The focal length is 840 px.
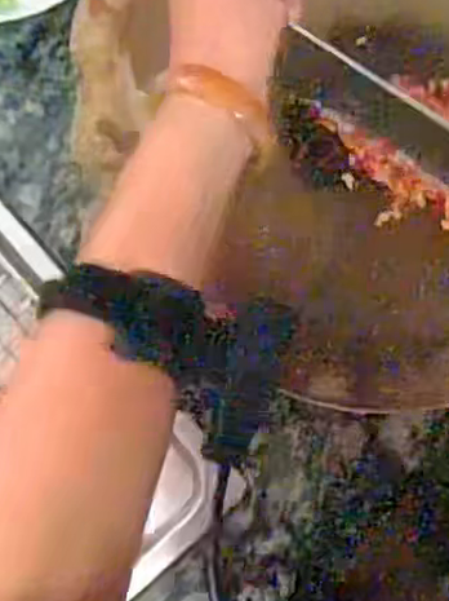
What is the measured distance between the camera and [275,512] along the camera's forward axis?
48.3 cm

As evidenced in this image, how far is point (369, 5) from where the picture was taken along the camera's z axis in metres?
0.465

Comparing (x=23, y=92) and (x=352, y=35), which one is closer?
(x=352, y=35)

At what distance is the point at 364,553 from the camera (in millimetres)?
472

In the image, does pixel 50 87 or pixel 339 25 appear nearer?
pixel 339 25

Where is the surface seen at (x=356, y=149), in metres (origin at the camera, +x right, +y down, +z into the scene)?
(0.071, -0.080, 0.445)

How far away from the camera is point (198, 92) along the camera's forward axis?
358 millimetres

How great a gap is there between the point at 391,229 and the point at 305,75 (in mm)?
93

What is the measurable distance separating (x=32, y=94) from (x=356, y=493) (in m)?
0.319

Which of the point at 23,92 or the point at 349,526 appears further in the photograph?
the point at 23,92

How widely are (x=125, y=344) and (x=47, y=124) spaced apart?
0.869 ft

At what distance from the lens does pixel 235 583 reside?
483 millimetres

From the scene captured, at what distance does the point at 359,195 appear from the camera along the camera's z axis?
452 millimetres

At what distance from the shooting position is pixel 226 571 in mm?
483

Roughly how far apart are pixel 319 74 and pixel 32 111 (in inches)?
7.94

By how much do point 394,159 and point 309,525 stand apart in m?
0.213

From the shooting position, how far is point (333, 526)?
0.478 m

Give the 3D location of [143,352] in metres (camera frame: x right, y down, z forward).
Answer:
(-0.030, 0.020, 0.325)

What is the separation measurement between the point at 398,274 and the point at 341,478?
0.402ft

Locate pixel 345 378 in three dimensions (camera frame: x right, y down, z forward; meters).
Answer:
(0.070, 0.045, 0.474)

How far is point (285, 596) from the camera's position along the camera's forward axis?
0.479 m
